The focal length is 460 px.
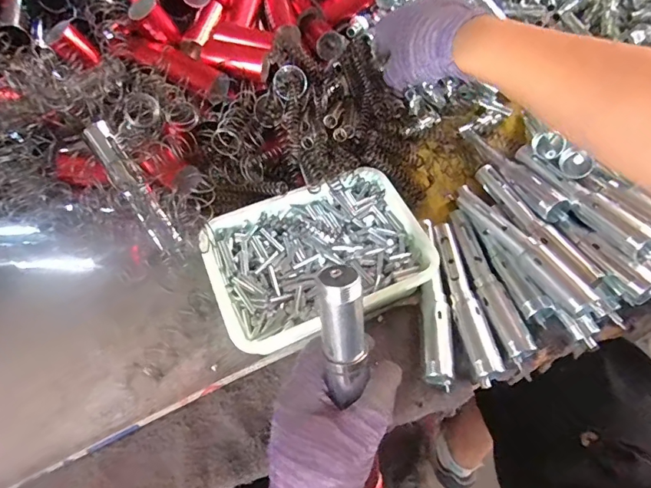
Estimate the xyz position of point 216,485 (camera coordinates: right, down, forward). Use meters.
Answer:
(-0.078, 0.172, 0.323)

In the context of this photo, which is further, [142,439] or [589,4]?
[589,4]

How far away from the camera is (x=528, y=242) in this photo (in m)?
0.374

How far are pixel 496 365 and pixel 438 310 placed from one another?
0.059 m

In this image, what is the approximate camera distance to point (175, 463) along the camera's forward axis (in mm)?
327

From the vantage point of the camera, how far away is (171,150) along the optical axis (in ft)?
1.303

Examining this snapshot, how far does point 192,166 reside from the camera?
0.404 m

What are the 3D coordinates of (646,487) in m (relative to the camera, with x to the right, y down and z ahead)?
(0.286, 0.217, 0.405)

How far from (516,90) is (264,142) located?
218mm

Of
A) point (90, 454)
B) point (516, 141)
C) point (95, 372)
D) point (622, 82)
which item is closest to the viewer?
point (622, 82)

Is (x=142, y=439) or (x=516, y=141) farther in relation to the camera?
(x=516, y=141)

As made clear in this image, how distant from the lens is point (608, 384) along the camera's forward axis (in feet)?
1.502

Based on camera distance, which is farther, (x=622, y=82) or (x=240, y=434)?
(x=240, y=434)

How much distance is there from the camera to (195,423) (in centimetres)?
34.1

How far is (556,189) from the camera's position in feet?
1.302

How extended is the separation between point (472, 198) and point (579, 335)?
0.471 feet

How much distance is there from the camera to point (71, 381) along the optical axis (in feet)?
1.176

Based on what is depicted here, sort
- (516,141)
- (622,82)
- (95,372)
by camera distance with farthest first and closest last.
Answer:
(516,141) → (95,372) → (622,82)

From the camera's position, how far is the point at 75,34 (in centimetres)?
42.9

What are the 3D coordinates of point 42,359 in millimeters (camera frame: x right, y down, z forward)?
(-227, 93, 366)

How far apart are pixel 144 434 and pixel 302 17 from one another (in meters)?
0.445

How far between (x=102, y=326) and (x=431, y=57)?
1.186 ft

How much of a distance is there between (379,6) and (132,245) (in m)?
0.374
